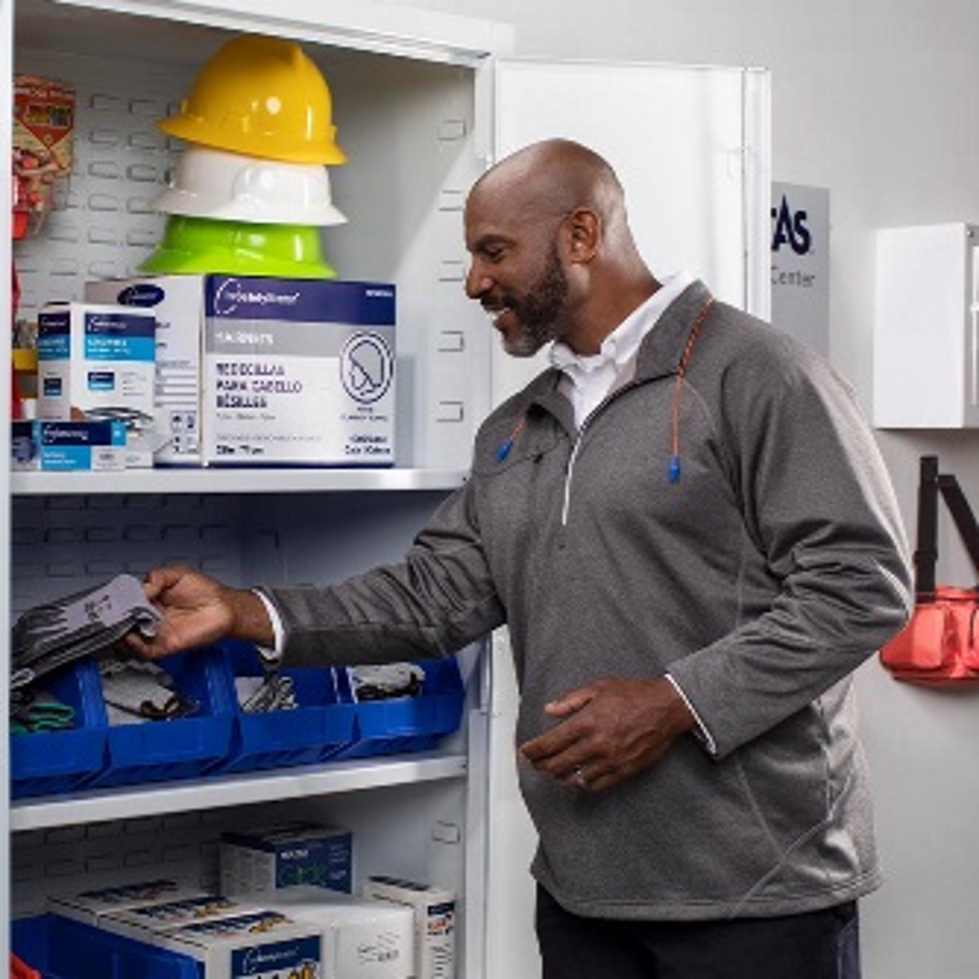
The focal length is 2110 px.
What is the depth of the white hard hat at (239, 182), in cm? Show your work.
Edge pixels: (160, 195), (347, 220)
Actual size ≈ 26.3 cm
Size in pixels = √((347 - 160)² + (220 - 195)²) = 189 px
Depth = focal length × actual size / size in pixels = 2110 × 26.3 / 189 = 293.6 cm
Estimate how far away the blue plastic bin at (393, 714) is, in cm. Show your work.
Edge pixels: (340, 689), (465, 689)
Actual size ≈ 17.9 cm
Size in pixels = 465 - 340 = 125 px
Depth = focal length × actual size / size in pixels = 2110 × 17.9 / 125 = 302.2 cm
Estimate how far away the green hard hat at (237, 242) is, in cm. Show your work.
Edge pixels: (138, 267), (335, 271)
Actual size ≈ 27.7 cm
Size in pixels = √((335 - 138)² + (271 - 267)²) = 197 px
Depth = focal length × actual size / size in pixels = 2110 × 27.7 / 197 = 296.7 cm
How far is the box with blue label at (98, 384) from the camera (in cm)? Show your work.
Edge pixels: (127, 306), (127, 466)
Actual size ≈ 20.5 cm
Size in pixels = 466 - 306 = 160 px
Depth = focal length × actual size / size in pixels = 2110 × 20.5 / 160 = 270.3 cm
